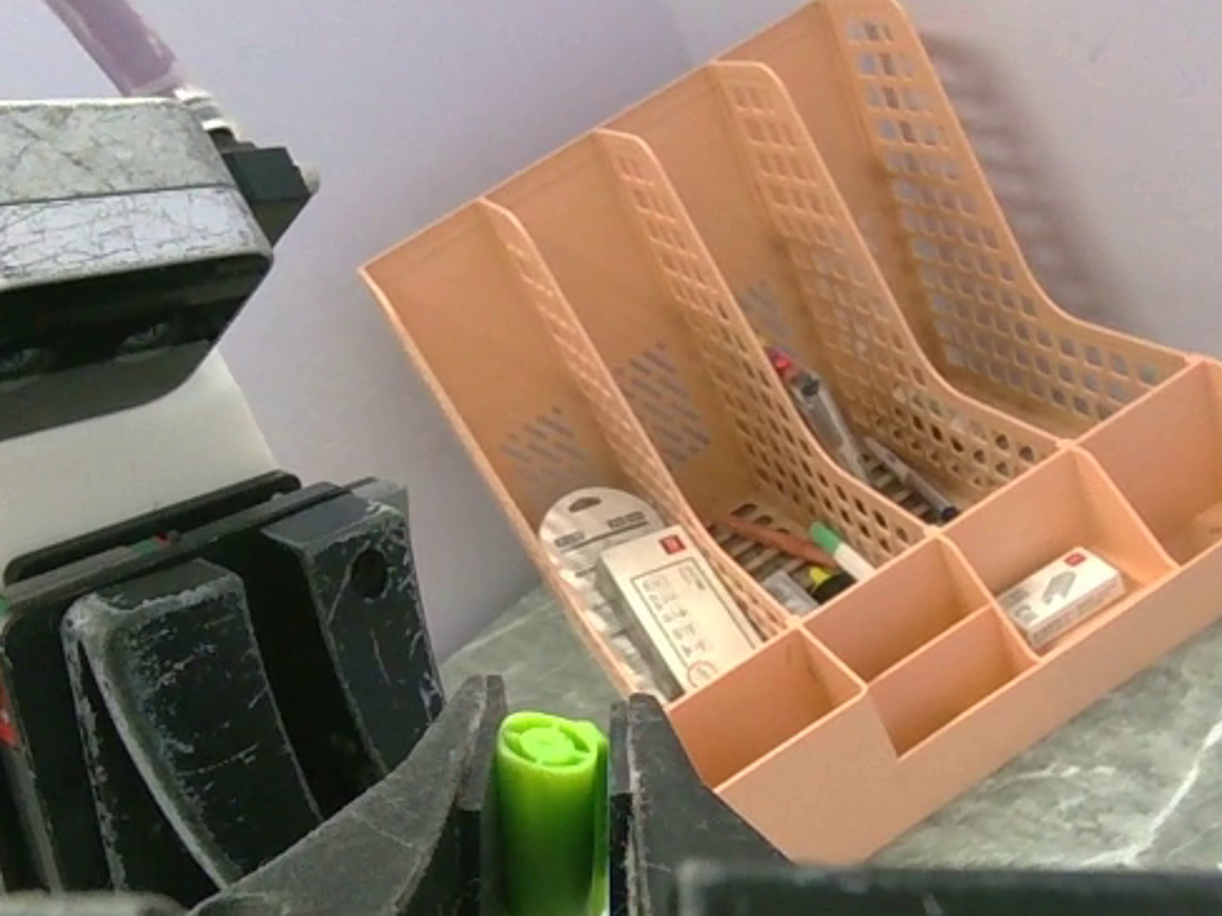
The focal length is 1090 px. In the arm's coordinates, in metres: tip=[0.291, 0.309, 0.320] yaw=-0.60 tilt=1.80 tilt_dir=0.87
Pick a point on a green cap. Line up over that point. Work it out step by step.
Green cap: pixel (550, 751)
Where the gripper would land: below the picture
Gap right in the picture ≈ 0.005 m
Gap up in the picture ≈ -0.021 m, ignoring height (the point only appears above the landing spot because of the viewpoint)
Picture right, in the arm's axes = (cos(yaw), sin(yaw)) = (cos(-0.60), sin(-0.60)) = (0.825, -0.565)
Picture up, in the arm's axes = (-sin(yaw), cos(yaw)) = (0.565, 0.825)
Move = gap right × picture right + gap up × picture up = 0.005 × (0.825, -0.565) + (-0.021) × (0.565, 0.825) = (-0.008, -0.020) m
New position = tip + move = (0.291, 0.309) + (-0.008, -0.020) = (0.283, 0.289) m
Length of the move = √((-0.008)² + (-0.020)²) = 0.022 m
Lined up already (within 0.02 m)? 0.022 ≥ 0.02, so no
